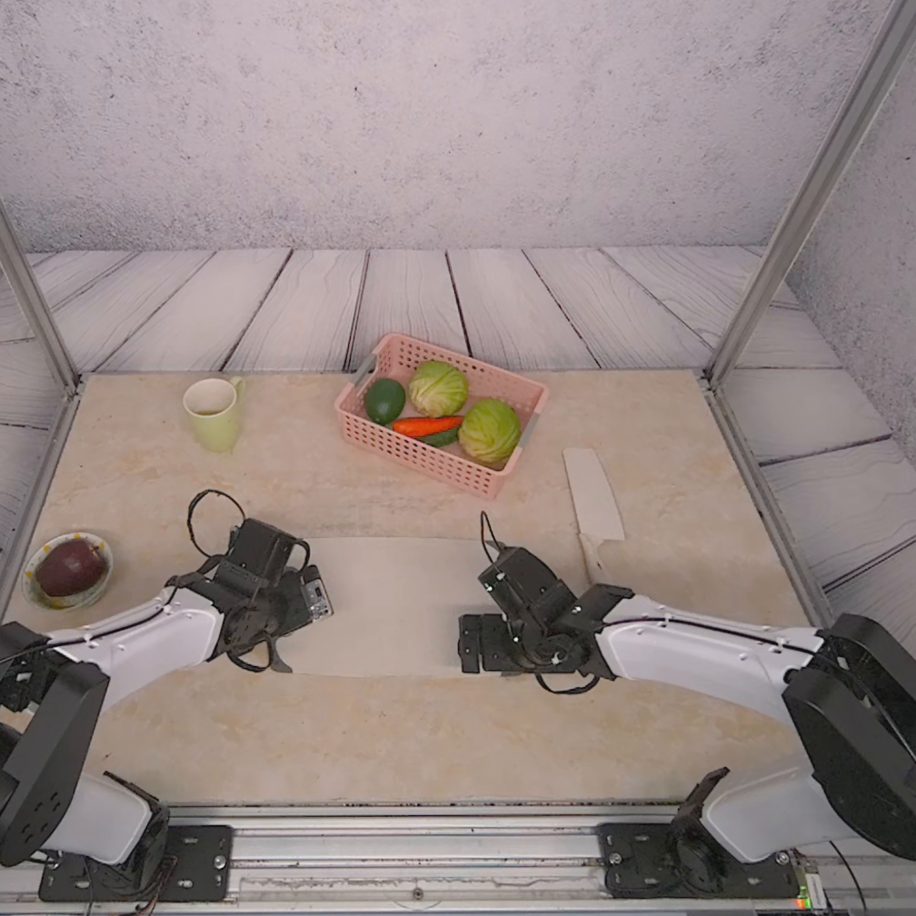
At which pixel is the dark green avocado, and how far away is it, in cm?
(383, 402), 114.9 cm
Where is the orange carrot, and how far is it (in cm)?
(412, 428), 111.6 cm
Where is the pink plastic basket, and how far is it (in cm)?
(393, 357), 121.6 cm
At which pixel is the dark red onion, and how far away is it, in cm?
(49, 569), 91.8 cm
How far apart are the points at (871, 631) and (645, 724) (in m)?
0.434
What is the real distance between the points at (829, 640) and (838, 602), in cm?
61.5
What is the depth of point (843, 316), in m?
0.960
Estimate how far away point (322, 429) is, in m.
1.157
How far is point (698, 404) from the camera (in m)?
1.196
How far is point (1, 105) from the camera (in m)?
0.908
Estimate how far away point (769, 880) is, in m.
0.730
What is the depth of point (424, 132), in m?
0.940
